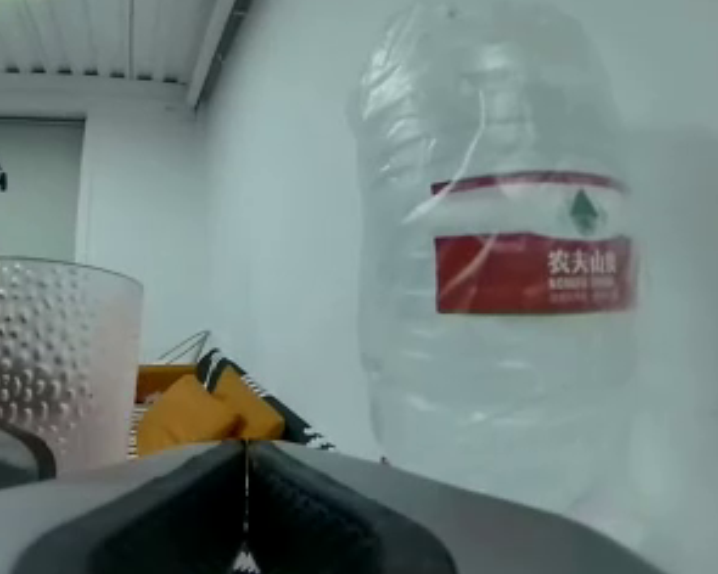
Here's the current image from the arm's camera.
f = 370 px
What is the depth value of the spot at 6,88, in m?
1.858 metres
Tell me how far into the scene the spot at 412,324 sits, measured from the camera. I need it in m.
0.305 metres
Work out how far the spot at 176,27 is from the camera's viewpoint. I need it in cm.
192.5 centimetres
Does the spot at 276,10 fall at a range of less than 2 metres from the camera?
yes
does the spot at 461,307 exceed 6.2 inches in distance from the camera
yes
